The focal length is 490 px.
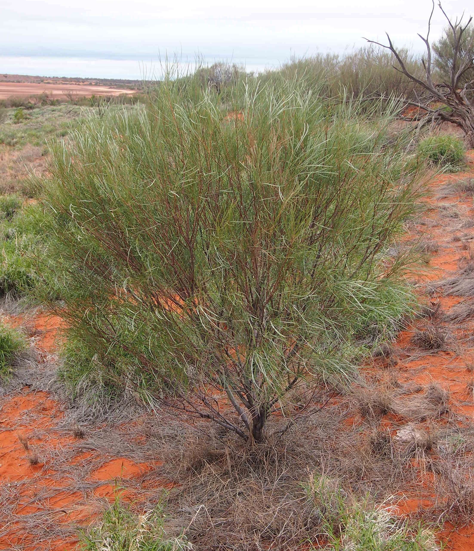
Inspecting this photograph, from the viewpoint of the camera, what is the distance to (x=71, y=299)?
334cm

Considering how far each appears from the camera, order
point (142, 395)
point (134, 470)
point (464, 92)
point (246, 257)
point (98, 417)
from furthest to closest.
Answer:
point (464, 92) > point (98, 417) > point (134, 470) > point (142, 395) > point (246, 257)

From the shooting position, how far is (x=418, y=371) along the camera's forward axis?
496 centimetres

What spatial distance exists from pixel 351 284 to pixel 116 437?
114 inches

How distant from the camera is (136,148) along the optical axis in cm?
285

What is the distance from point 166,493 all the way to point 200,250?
1773 mm

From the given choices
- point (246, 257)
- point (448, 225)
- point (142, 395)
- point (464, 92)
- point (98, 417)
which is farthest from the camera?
point (464, 92)

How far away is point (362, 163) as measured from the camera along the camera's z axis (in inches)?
112

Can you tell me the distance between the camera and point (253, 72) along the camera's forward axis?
3.22m

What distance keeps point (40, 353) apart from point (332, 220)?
4722 millimetres

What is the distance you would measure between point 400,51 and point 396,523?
18.3 meters

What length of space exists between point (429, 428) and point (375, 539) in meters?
1.58

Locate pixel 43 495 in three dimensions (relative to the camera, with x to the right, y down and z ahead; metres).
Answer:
(-1.51, 1.72, 3.80)

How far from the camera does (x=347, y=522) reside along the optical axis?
8.99ft

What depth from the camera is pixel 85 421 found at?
4879mm

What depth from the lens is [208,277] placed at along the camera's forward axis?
2939 millimetres

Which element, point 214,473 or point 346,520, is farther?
point 214,473

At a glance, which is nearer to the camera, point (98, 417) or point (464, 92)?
point (98, 417)

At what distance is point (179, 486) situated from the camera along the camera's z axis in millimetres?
3611

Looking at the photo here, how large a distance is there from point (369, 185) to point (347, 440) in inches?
82.7

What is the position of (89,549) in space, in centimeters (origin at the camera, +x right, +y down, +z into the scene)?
(-86, 159, 282)

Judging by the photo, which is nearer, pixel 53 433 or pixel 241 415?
pixel 241 415

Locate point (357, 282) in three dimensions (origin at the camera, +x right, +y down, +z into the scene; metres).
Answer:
(0.70, 0.04, 2.82)
